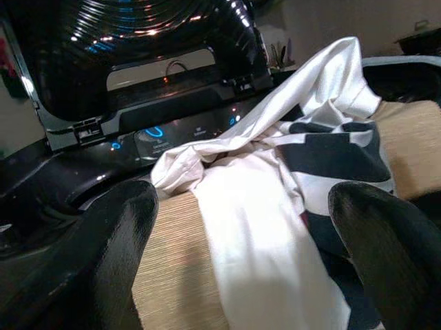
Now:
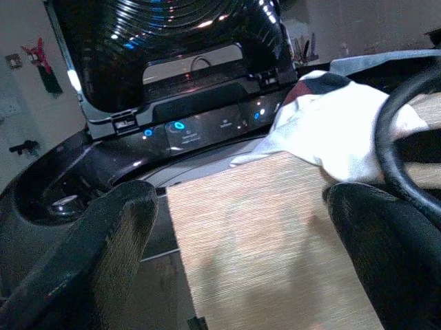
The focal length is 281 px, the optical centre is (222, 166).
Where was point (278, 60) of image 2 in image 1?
[253, 66]
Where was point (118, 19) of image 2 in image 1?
[79, 21]
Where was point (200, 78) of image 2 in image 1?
[172, 83]
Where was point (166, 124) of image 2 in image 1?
[135, 133]
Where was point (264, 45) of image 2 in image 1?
[238, 49]
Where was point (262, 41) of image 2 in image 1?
[236, 45]
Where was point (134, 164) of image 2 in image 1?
[98, 178]
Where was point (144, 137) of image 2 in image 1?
[111, 147]
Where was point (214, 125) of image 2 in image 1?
[187, 133]
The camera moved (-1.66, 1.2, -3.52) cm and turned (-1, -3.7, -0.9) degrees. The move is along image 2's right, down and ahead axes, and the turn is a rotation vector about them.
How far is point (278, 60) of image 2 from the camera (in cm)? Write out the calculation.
Same point in image 1: (253, 66)
Lens distortion: small
With the camera's turn undone = (253, 66) rotated by (1, 3.7, 0.9) degrees = (273, 60)
Shift in x = 273 - 278 = -5 px, too small to triangulate
Estimated depth: about 63.4 cm
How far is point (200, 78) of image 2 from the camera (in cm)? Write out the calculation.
Same point in image 1: (172, 83)
Lens distortion: small
With the camera's turn undone = (172, 83) rotated by (1, 3.7, 0.9) degrees = (192, 78)
Shift in x = 192 - 200 = -8 px, too small to triangulate
Estimated depth: about 62.2 cm
